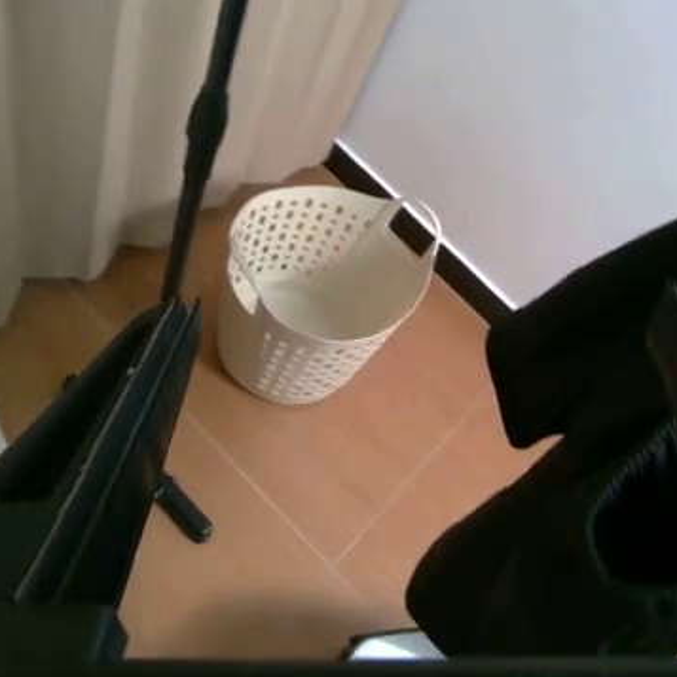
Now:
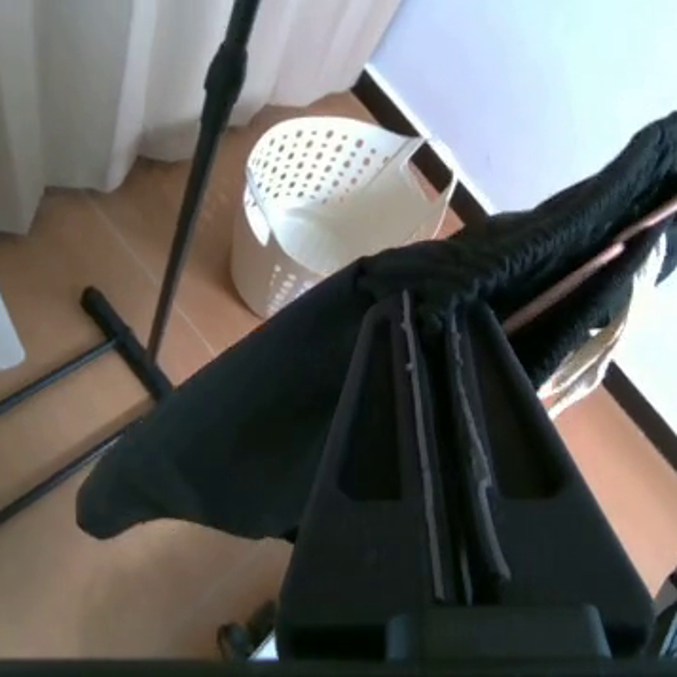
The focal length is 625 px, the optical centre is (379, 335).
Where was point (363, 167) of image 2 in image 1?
[344, 234]
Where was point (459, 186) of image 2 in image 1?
[441, 247]
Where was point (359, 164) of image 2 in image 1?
[340, 231]
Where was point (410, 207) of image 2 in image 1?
[396, 270]
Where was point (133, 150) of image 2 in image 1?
[114, 237]
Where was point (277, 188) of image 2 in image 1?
[260, 262]
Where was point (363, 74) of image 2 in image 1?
[334, 148]
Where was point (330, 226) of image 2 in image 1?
[316, 297]
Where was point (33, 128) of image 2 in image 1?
[10, 217]
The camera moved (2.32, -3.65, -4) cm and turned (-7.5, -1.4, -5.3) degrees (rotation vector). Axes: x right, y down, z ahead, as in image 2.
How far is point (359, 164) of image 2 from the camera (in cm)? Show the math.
In image 1: (340, 231)
Lens distortion: small
With the camera's turn undone = (340, 231) rotated by (7.5, 1.4, 5.3) degrees = (368, 142)
Parallax in y = 142 − 164 = -22 px
Pixels from centre = 142 − 335 = -193 px
Depth = (focal length × move down − pixels from centre × move ahead) / parallax = (625 × (-3.65) − (-193) × (-4)) / (-22) = (-2281.25 − 772) / (-22) = -3053.25 / (-22) = 138.8 cm
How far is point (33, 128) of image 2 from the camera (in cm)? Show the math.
In image 1: (10, 217)
Lens distortion: small
With the camera's turn undone = (10, 217) rotated by (7.5, 1.4, 5.3) degrees = (33, 98)
Parallax in y = 98 − 128 = -30 px
Pixels from centre = 98 − 335 = -237 px
Depth = (focal length × move down − pixels from centre × move ahead) / parallax = (625 × (-3.65) − (-237) × (-4)) / (-30) = (-2281.25 − 948) / (-30) = -3229.25 / (-30) = 107.6 cm
